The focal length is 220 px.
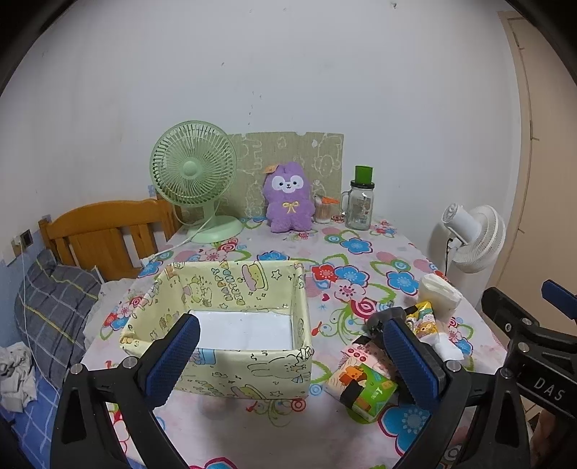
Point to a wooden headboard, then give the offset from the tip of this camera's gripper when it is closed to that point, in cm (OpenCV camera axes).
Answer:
(104, 231), offset (-77.0, -12.0, 54.6)

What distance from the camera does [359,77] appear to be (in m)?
0.541

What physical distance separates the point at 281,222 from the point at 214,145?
10.94 inches

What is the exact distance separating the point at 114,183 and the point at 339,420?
0.965 m

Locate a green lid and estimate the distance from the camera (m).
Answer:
[364, 175], 0.579 m

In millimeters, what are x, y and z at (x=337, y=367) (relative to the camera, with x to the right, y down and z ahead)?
(60, 150, 256)

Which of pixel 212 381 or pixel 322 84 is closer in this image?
pixel 212 381

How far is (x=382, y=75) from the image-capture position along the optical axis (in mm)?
532

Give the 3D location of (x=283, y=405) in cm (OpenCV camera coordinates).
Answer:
(-0.8, 17.6, 21.1)

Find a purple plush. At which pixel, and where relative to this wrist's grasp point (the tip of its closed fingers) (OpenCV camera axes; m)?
(288, 201), offset (-0.005, -0.175, 0.481)

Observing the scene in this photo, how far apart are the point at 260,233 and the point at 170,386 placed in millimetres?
574

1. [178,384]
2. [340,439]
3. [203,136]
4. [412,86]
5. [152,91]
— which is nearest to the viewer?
[340,439]

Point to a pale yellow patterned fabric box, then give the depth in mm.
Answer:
[230,288], 313 mm

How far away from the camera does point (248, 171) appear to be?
0.685 metres

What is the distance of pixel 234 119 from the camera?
1.958 feet

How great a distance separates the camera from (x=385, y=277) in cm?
43.1

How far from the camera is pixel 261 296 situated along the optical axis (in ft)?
1.043

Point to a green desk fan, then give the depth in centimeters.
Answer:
(195, 172), 45.0 centimeters

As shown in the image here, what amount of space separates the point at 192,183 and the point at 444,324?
0.574 metres

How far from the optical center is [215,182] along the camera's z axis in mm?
490

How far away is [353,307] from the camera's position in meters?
0.358

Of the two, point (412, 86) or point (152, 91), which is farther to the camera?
point (412, 86)
